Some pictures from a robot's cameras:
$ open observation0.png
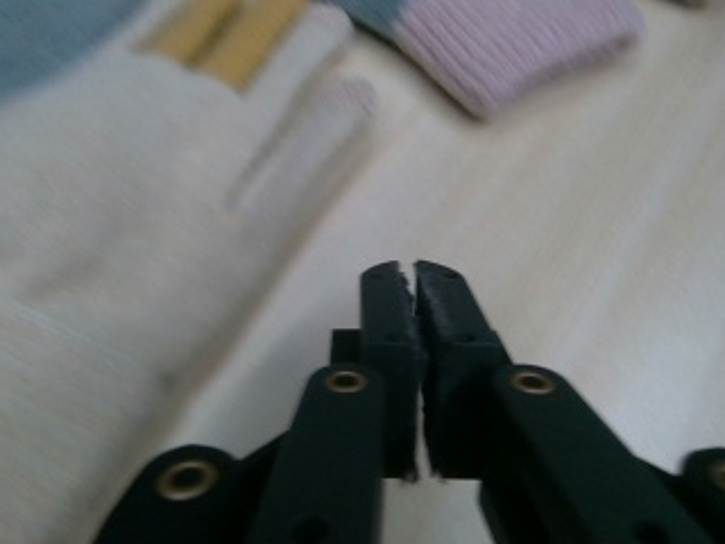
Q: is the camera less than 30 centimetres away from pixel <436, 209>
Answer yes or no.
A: yes
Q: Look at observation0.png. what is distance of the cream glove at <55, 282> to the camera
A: 13.8 centimetres
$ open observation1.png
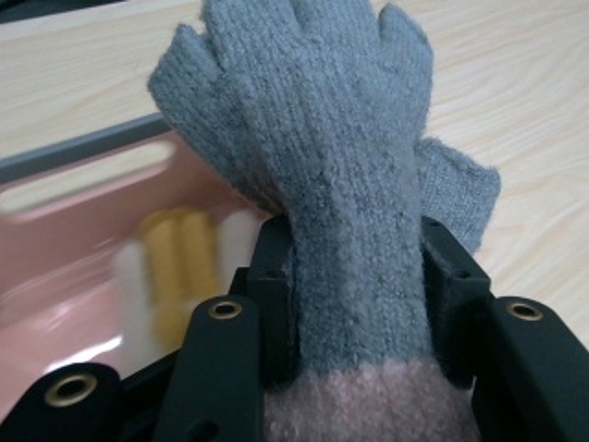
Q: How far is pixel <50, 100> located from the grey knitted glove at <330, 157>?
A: 30.3 centimetres
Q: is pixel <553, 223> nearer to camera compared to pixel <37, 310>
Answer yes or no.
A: no
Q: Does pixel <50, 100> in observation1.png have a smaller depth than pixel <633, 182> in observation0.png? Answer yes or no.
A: no
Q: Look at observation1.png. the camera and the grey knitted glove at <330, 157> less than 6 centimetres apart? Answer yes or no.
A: no
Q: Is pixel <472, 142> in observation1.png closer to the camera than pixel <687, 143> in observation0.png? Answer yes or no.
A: no
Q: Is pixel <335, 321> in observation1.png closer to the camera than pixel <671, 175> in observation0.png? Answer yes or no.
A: yes
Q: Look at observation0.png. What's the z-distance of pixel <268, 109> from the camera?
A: 16.8 centimetres
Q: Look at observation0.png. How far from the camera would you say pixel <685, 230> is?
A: 15.3 centimetres
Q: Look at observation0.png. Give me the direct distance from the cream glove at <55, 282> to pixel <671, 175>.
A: 19.4 centimetres
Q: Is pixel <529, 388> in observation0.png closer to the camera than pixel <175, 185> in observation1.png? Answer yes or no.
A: yes
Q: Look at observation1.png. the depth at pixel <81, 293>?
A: 24.1 centimetres
